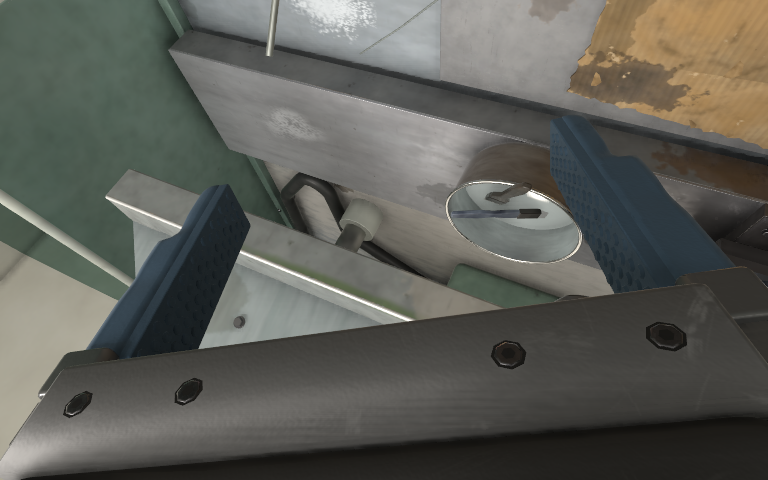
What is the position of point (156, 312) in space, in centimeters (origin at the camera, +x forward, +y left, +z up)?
(10.9, 5.7, -1.8)

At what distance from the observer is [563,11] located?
0.470 meters

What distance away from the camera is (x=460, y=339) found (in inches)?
2.58

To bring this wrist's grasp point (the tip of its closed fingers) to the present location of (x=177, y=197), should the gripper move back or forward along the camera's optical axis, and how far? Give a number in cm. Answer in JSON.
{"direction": "forward", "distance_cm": 33.4}

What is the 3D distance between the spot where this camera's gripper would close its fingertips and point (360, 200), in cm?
89.3

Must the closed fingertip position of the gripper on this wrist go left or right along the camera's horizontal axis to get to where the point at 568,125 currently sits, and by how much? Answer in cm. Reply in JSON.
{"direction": "right", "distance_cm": 5.5}

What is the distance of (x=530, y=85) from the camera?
566mm

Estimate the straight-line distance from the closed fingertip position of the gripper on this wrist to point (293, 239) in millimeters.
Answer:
306

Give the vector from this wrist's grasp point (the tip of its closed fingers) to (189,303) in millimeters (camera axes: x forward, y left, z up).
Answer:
(-31, 55, -40)

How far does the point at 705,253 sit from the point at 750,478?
0.051 m

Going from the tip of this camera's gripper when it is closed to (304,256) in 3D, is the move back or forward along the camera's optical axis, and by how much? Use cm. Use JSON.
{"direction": "forward", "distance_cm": 28.0}

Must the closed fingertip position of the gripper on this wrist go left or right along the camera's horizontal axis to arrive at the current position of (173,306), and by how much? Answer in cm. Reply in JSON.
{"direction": "left", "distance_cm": 5.6}

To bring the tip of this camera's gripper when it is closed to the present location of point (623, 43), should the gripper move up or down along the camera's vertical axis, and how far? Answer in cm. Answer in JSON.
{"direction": "up", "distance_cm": 18.9}

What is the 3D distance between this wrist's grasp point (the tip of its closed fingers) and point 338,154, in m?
0.648

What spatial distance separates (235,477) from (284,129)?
2.574ft

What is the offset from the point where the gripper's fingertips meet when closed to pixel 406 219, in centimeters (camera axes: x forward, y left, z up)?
(88.3, -5.3, 2.7)

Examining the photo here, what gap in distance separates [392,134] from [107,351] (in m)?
0.606

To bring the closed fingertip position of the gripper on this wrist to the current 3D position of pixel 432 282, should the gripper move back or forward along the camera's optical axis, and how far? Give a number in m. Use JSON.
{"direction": "forward", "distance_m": 0.252}

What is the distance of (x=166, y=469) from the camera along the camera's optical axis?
0.201 ft

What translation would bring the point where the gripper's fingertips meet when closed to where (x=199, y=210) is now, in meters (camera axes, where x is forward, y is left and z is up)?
(-0.010, 0.062, -0.012)
